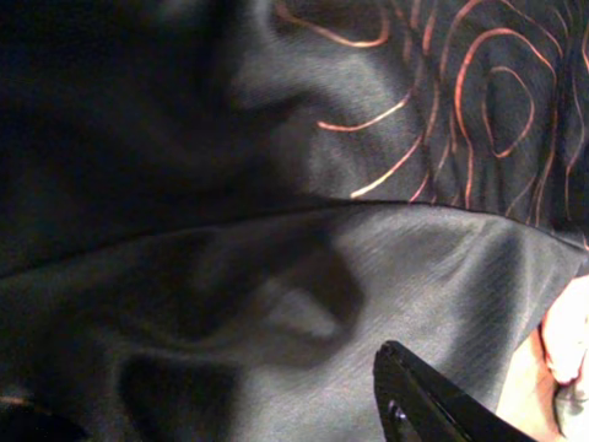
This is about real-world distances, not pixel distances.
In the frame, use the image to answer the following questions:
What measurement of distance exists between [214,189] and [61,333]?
4.5cm

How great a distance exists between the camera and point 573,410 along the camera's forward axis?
0.914 ft

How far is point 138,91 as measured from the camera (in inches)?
3.20

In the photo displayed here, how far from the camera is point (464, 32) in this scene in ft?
0.451

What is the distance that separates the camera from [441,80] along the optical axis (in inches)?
5.20

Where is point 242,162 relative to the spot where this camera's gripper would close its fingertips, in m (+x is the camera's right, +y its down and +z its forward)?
(-0.007, -0.048, 0.003)

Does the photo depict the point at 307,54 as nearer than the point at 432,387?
No

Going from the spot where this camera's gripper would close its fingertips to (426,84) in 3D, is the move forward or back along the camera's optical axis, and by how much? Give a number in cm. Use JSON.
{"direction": "forward", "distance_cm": 3.2}

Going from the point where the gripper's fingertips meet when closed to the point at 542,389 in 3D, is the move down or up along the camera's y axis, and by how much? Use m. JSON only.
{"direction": "down", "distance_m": 0.078}

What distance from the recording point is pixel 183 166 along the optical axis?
9.0cm

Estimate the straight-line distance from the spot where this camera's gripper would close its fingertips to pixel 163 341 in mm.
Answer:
25

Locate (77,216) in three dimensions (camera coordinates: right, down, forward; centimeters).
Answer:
(-4.5, -0.1, 8.1)

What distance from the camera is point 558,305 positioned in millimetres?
231

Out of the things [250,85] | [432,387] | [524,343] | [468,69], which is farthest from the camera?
[524,343]

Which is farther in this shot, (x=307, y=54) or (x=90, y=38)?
(x=307, y=54)

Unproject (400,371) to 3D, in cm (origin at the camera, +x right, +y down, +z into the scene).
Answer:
(2.1, 3.0, 7.9)

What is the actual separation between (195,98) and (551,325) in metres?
0.244

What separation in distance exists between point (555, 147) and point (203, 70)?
0.493ft

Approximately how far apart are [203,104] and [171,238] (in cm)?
3.1

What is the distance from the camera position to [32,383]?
0.252 feet

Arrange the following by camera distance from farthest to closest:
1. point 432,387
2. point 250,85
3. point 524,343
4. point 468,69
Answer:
point 524,343 > point 468,69 > point 250,85 > point 432,387

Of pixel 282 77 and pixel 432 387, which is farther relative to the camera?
pixel 282 77

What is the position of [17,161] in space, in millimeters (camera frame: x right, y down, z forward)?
(-53, -11, 73)

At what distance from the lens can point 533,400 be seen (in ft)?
0.861

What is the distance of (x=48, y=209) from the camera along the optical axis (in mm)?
77

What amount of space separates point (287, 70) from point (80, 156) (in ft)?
0.168

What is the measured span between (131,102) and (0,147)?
0.085ft
